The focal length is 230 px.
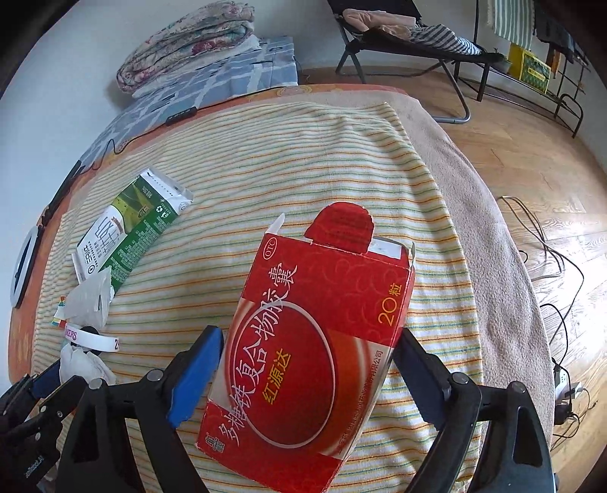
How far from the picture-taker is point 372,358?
0.09 m

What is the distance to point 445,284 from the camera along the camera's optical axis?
5.60 inches

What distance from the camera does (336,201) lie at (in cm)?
17.5

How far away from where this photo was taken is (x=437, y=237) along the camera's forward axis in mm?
159

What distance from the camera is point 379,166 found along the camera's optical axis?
19.1 cm

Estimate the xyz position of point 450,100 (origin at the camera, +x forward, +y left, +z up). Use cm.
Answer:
(84.1, -77.9, 88.2)

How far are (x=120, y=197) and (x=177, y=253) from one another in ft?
0.33

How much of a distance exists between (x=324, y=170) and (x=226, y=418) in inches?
7.62

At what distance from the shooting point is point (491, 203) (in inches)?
6.75

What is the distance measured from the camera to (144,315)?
0.506ft

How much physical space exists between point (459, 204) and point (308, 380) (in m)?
0.19

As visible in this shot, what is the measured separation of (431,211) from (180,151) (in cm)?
28.9

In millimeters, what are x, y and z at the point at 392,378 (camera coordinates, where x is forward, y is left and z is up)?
(117, -50, -66)

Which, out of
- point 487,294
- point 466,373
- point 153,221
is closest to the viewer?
point 466,373

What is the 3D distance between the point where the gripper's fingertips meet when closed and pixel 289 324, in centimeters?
3.0

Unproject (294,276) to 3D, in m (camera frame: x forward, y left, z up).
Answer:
(0.108, 0.005, -0.006)

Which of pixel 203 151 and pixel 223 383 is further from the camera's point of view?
pixel 203 151

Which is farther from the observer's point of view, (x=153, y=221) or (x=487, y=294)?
(x=153, y=221)

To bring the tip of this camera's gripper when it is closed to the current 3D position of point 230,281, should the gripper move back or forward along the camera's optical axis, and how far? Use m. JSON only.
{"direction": "forward", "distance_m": 0.028}

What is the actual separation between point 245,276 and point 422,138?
0.788 ft

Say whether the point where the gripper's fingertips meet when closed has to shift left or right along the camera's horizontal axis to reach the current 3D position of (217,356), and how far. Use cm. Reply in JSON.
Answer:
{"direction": "left", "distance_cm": 4.4}

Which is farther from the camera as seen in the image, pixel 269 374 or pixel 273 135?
pixel 273 135

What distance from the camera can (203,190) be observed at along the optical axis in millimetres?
201

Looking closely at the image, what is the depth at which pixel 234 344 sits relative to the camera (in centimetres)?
10.6

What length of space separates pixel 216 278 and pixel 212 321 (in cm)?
3.1

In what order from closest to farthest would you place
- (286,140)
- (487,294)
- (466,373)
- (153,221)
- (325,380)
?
(325,380) < (466,373) < (487,294) < (153,221) < (286,140)

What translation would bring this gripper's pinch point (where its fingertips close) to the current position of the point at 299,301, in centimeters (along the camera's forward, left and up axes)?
(-2.5, 0.4, 2.0)
